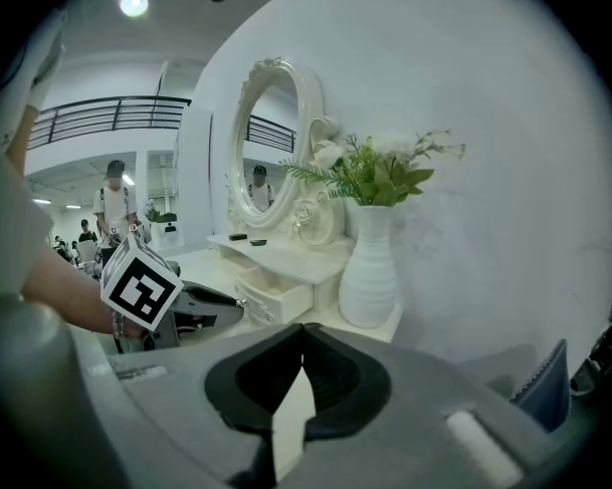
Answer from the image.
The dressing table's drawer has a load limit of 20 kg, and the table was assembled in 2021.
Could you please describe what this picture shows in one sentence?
A fisheye view from a gripper shows a white dressing table with an ornate mirror, an open drawer and a vase of flowers, while another gripper with a black-and-white marker cube reaches in from the left.
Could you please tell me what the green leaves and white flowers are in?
A white vase
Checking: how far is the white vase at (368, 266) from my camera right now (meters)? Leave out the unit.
0.219
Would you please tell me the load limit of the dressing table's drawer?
The drawer's load limit is 20 kg.
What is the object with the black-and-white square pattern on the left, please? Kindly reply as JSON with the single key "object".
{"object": "marker cube"}
